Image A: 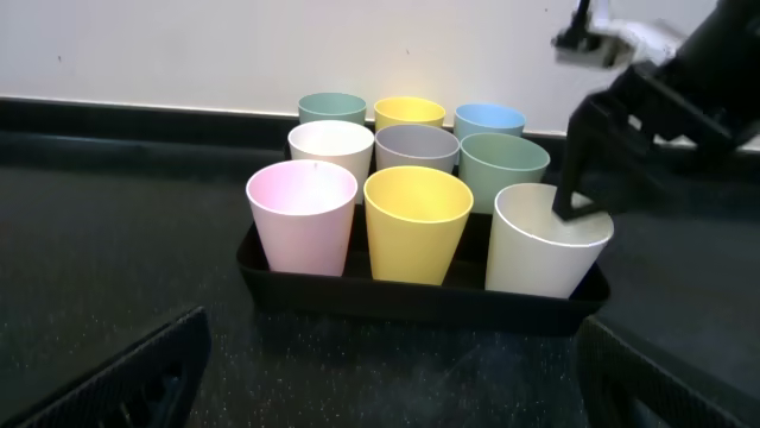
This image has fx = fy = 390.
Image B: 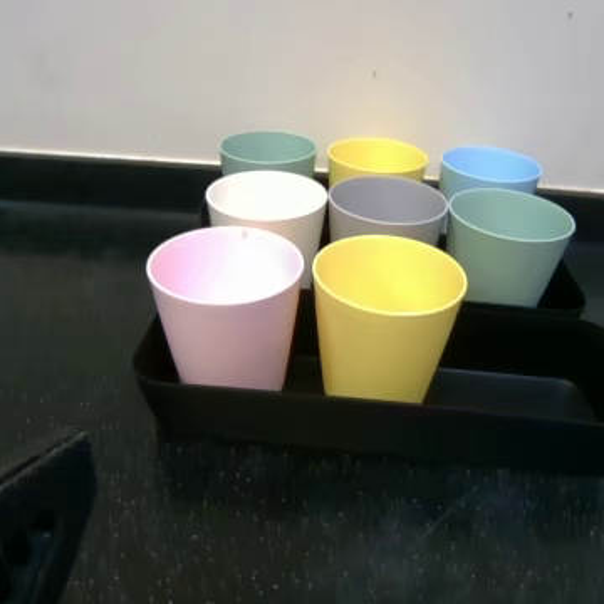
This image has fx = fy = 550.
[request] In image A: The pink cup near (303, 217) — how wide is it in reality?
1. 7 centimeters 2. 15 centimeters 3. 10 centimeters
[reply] 1. 7 centimeters
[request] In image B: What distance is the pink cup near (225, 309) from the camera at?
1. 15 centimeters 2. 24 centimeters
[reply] 2. 24 centimeters
